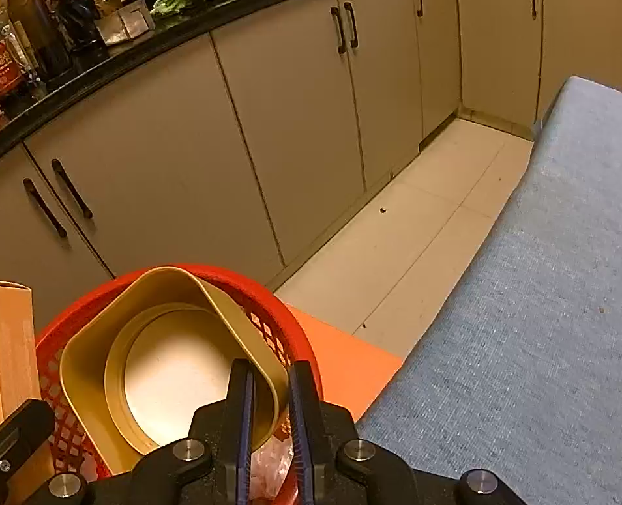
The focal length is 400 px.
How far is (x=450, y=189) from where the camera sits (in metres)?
1.359

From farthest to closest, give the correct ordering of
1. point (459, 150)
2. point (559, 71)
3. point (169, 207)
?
point (459, 150)
point (559, 71)
point (169, 207)

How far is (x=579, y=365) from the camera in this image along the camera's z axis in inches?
6.42

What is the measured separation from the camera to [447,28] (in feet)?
4.225

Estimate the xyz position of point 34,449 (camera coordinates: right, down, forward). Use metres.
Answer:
(-0.114, 0.083, 0.124)

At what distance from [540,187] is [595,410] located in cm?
16.3

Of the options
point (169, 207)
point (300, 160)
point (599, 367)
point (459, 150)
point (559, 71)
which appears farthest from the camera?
point (459, 150)

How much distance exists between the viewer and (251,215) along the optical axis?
3.090ft

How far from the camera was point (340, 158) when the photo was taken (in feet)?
3.673

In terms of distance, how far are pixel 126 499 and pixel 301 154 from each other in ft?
3.192

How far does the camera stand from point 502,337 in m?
0.183

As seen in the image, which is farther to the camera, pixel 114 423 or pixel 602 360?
pixel 602 360

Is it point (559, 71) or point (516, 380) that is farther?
point (559, 71)

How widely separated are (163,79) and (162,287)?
0.618 m

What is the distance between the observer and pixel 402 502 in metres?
0.062

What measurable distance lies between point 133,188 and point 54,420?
600mm

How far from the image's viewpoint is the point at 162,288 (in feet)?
0.437

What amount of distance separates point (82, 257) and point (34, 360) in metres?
0.572

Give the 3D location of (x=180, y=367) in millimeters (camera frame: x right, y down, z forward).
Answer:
(-47, 42, 136)

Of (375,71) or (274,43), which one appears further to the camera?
(375,71)

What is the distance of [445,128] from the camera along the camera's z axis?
161.8 cm

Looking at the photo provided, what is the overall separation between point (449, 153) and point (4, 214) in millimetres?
1477

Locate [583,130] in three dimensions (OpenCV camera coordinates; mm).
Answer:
(255, -113, 296)
